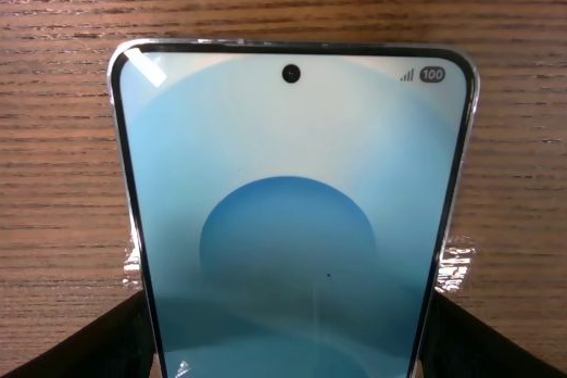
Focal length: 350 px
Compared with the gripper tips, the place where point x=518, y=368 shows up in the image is lower.
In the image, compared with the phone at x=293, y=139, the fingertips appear lower.
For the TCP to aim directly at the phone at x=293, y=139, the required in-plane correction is 0.2 cm to the right and 4.9 cm up.
